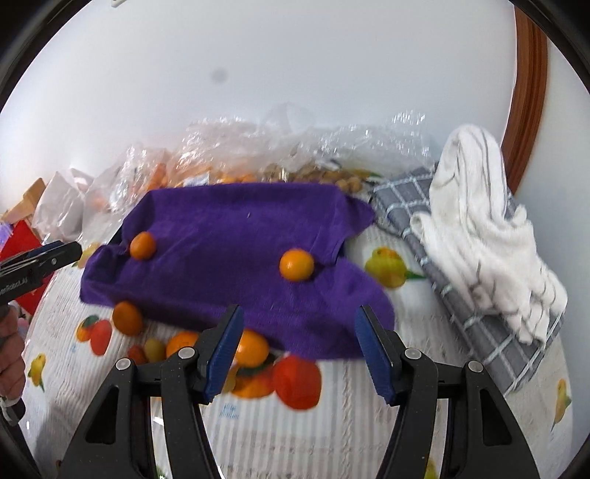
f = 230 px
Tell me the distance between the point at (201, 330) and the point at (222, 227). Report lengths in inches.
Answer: It's about 6.0 in.
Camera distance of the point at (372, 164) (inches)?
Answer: I'd estimate 12.0 in.
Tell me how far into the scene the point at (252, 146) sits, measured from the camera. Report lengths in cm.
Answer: I'd estimate 33.3 cm.
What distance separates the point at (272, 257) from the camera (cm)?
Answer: Approximately 26.3 cm.
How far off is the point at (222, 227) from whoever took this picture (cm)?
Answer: The camera is 30.3 cm from the point at (222, 227).
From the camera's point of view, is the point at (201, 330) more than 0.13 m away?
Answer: Yes.
